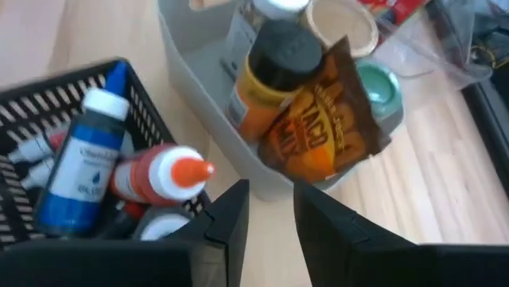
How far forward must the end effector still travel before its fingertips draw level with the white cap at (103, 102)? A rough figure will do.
Approx. 7 centimeters.
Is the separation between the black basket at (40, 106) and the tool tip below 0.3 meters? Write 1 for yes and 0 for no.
1
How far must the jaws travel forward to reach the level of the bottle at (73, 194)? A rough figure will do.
4 centimeters or so.
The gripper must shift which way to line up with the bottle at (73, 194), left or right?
Should be left.
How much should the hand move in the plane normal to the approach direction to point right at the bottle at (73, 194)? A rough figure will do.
Aligning the claw with the bottle at (73, 194) in the tool frame takes 12 centimeters left and 3 centimeters down.
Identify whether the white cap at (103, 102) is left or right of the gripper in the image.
The white cap at (103, 102)? left.
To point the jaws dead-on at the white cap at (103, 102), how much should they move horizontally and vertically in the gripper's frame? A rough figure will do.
The gripper should go 11 centimeters left and 2 centimeters up.
